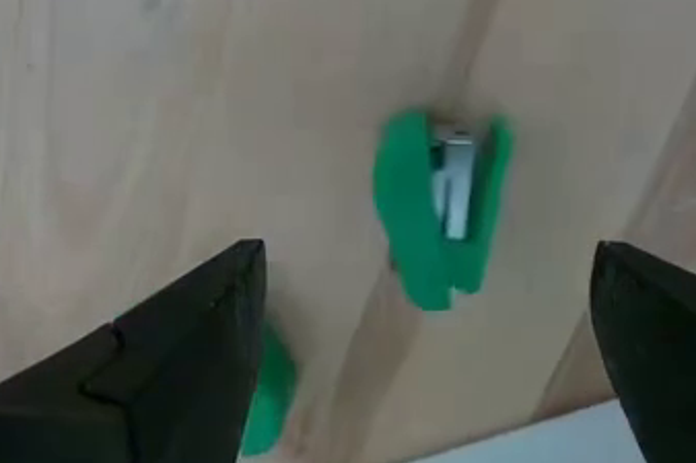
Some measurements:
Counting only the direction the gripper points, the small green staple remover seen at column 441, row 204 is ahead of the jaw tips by 1 inch.
